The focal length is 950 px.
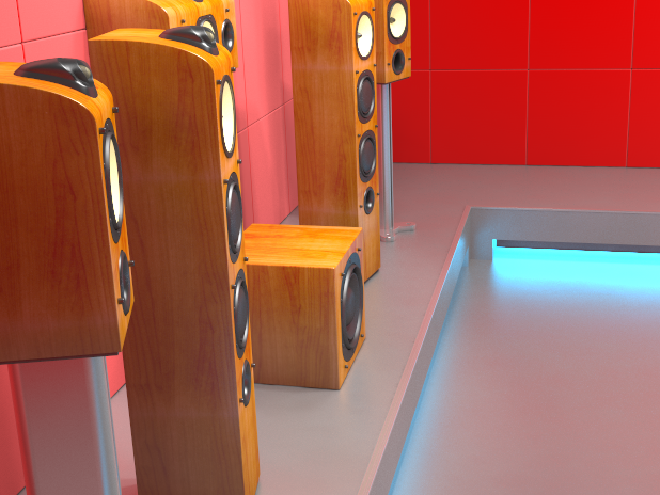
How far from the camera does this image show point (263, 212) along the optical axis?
389 centimetres

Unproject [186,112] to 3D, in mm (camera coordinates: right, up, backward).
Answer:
(-266, 251, -1747)

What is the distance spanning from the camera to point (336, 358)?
2.60m

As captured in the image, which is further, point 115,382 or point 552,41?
point 552,41

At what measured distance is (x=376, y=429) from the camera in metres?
2.42

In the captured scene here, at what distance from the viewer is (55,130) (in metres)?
1.26

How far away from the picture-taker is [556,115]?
4.83 metres

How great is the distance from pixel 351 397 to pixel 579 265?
6.46ft

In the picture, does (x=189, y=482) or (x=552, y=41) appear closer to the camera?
(x=189, y=482)

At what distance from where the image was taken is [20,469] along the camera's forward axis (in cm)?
220

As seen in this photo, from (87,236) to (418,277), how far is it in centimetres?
223

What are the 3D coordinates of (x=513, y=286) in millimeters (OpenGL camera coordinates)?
(771, -164, -4005)

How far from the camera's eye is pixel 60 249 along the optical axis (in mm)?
1312

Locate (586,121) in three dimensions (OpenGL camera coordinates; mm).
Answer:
(1305, 643, -4805)

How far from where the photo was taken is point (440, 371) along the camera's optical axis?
327cm

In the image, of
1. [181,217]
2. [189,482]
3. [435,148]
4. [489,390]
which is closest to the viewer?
[181,217]

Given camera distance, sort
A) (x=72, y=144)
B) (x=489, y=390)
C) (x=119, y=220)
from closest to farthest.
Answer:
(x=72, y=144)
(x=119, y=220)
(x=489, y=390)

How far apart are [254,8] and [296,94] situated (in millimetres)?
637

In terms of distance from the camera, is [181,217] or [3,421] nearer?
[181,217]

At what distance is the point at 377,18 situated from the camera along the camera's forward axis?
3575mm

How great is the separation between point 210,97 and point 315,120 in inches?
59.2

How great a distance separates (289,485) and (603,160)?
3.21 metres

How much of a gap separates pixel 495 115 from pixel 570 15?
0.62 meters
